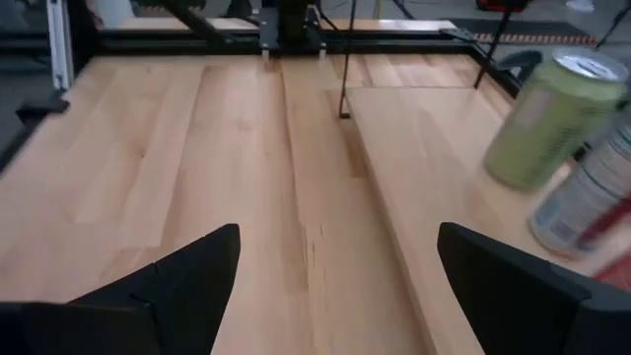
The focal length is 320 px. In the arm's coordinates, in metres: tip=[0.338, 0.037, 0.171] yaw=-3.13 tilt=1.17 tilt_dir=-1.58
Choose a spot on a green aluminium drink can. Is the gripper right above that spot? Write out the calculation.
Green aluminium drink can: pixel (575, 88)
Spot straight below the gripper: below the picture
Gap right in the picture ≈ 0.198 m
Gap up in the picture ≈ 0.167 m
Picture right, in the arm's axes = (cos(yaw), sin(yaw)) = (cos(-3.13), sin(-3.13)) = (-1.000, -0.012)
Picture up, in the arm's axes = (-sin(yaw), cos(yaw)) = (0.012, -1.000)
Move = gap right × picture right + gap up × picture up = 0.198 × (-1.000, -0.012) + 0.167 × (0.012, -1.000) = (-0.196, -0.169) m
Target = tip + move = (0.338, 0.037) + (-0.196, -0.169) = (0.142, -0.132) m
Distance to move = √((-0.196)² + (-0.169)²) = 0.259 m
Lined up (within 0.02 m)? 0.259 ≥ 0.02, so no
